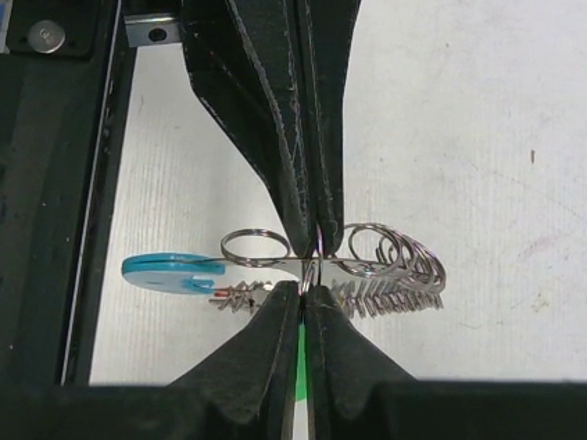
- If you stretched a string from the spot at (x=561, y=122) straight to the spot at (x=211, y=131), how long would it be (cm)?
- 30.4 cm
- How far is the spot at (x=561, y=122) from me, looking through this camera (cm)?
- 47.2 cm
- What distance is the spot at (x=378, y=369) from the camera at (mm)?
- 86 mm
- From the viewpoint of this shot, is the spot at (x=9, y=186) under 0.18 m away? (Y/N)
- N
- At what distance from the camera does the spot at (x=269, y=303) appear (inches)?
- 4.9 in
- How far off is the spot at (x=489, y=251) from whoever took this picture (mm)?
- 444 mm
